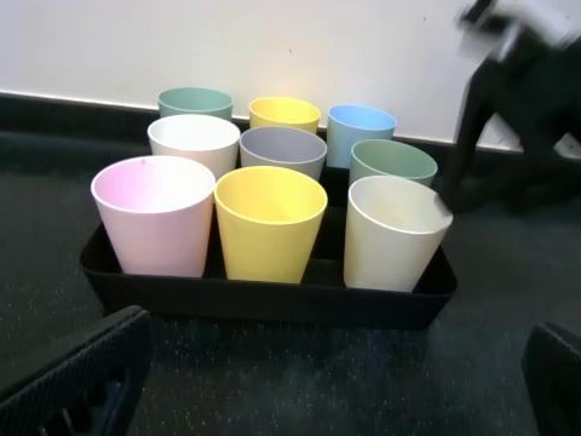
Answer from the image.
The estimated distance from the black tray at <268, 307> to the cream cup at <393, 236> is 9.8 cm.
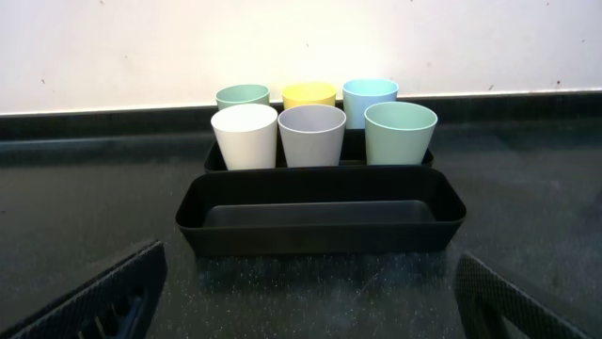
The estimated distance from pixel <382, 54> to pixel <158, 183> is 35.7 cm.
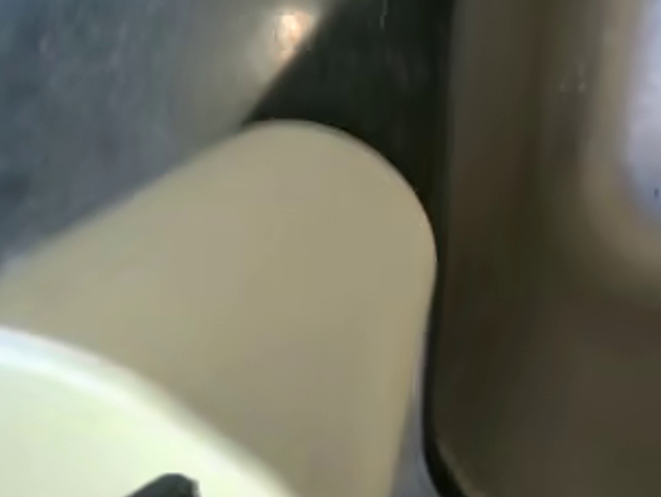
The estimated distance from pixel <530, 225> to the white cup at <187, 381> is 9.1 cm.
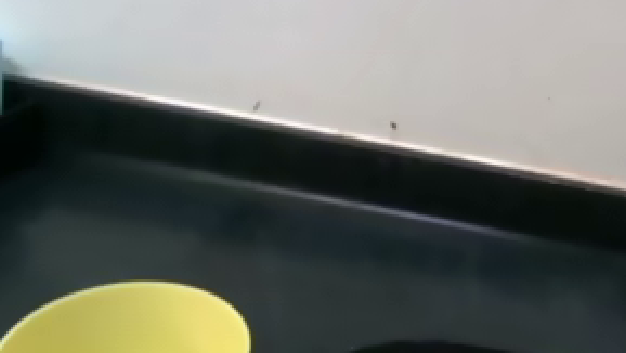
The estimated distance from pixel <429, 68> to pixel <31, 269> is 27.0 cm.
